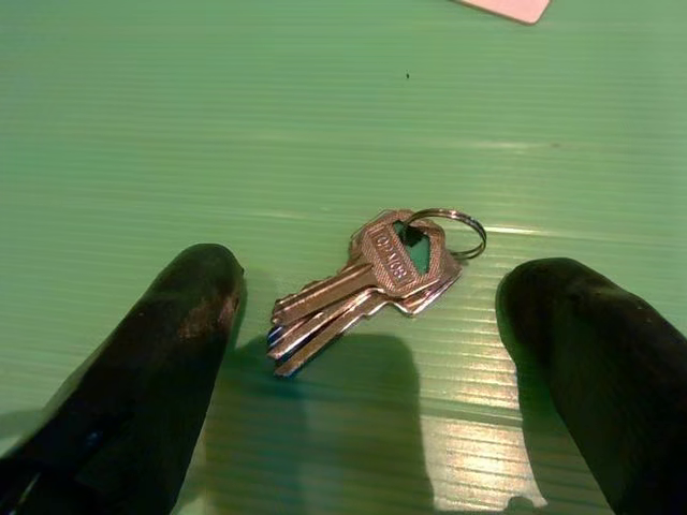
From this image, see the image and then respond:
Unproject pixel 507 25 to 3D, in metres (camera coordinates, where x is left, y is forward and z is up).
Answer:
(-0.055, 0.145, 0.076)

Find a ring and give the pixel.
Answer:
(450, 230)

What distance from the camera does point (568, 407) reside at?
0.090 metres

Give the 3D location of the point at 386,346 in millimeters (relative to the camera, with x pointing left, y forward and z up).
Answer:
(-11, 107, -23)

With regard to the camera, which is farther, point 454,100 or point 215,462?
point 454,100

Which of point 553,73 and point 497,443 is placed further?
point 553,73

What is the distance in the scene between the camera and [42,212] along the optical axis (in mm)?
137

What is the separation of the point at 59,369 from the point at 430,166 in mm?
115

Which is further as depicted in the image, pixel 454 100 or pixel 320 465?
pixel 454 100

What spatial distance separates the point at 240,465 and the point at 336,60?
126mm

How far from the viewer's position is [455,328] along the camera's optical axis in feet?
0.352

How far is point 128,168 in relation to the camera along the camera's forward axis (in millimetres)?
141

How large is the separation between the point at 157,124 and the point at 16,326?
75mm

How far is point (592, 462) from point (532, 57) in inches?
4.65

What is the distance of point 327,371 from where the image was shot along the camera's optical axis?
10.6cm

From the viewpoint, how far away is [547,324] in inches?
3.66

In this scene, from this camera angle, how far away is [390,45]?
0.148m

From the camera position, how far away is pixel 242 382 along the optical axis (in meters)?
0.107
